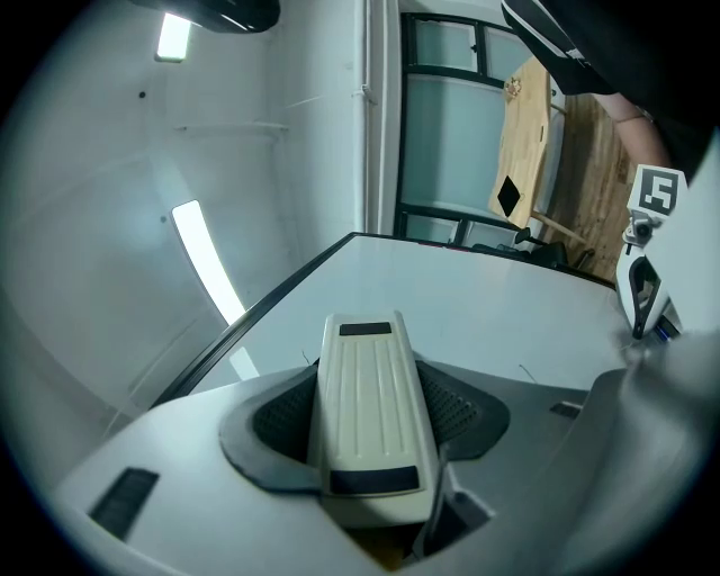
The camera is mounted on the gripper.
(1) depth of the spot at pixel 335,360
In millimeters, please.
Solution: Approximately 85mm.
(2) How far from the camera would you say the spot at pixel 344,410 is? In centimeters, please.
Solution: It's about 6.6cm away.
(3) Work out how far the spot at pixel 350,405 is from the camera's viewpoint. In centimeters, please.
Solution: It's 6.7cm away.
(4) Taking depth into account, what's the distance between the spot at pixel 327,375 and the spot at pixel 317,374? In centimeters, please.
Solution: Somewhere around 0.6cm.
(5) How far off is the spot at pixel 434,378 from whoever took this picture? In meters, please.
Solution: That's 0.070m.
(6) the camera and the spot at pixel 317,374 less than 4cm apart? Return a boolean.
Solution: false
